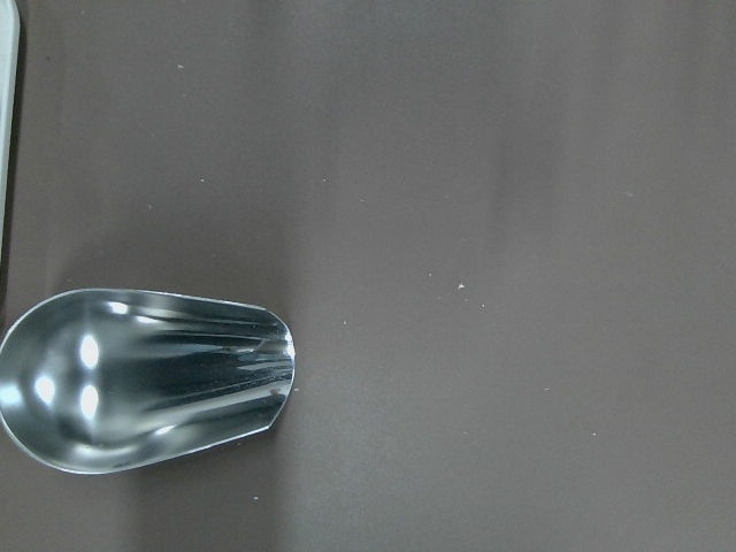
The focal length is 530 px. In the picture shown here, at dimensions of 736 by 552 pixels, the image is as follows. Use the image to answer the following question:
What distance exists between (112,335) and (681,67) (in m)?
0.350

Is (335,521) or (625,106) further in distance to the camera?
(335,521)

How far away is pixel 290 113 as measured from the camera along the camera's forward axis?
0.989 ft

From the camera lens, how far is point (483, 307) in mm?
312

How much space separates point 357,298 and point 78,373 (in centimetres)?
15.7

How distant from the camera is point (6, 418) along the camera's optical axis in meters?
0.267

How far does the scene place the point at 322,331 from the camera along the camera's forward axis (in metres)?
0.312

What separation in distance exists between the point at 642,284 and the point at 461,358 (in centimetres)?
11.4

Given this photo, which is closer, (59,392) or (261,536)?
(59,392)

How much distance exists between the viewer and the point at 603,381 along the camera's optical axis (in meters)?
0.316

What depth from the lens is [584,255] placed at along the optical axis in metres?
0.309

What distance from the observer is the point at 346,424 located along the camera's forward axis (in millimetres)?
317

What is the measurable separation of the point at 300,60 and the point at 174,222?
11.7cm

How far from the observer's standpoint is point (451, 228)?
1.009 ft

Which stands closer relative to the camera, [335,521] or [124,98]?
[124,98]

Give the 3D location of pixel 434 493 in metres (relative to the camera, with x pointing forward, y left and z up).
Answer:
(0.321, -0.039, -0.133)

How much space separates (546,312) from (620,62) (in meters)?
0.147

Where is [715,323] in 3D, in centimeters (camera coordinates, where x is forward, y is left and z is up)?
(31.3, -20.5, -2.9)

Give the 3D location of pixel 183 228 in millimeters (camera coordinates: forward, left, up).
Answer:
(306, 107, 26)

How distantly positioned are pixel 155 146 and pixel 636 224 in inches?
11.01

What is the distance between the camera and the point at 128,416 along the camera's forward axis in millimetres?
292
